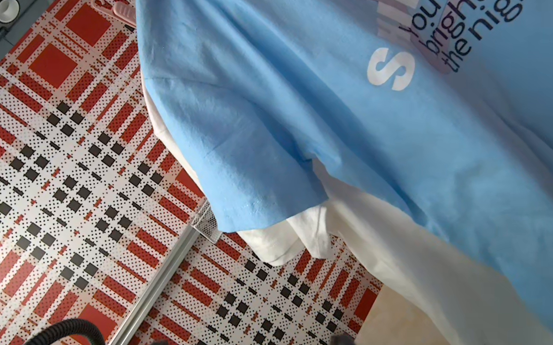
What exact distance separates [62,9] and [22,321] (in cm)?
61.1

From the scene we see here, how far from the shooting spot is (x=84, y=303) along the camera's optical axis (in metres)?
0.593

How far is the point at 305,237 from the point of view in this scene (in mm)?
351

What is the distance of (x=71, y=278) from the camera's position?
1.936ft

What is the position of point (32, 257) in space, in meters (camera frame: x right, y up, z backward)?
(-0.486, -0.157, -0.573)

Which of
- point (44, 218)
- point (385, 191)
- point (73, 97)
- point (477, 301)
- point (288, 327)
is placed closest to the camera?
point (385, 191)

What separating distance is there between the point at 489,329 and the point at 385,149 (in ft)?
0.819

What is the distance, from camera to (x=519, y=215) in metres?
0.280

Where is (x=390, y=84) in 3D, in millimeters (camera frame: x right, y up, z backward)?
(86, 63, -256)

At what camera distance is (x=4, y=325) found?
54.4 centimetres

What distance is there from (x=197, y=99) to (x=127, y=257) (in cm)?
49.6

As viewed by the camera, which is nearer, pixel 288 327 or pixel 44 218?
pixel 44 218

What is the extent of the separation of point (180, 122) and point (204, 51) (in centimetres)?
6.1

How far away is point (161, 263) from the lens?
647mm

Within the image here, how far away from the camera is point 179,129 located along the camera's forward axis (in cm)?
26.0

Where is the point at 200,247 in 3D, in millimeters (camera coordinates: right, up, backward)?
(-171, -157, -680)

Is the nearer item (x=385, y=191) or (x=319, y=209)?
(x=385, y=191)

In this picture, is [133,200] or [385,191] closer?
[385,191]

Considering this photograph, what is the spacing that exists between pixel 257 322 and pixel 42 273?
1.502 feet

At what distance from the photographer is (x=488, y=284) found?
0.392 metres

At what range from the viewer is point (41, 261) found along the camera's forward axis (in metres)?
0.577

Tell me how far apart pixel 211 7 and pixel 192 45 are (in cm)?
3.3

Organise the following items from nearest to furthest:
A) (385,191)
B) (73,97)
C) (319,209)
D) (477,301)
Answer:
(385,191)
(319,209)
(477,301)
(73,97)
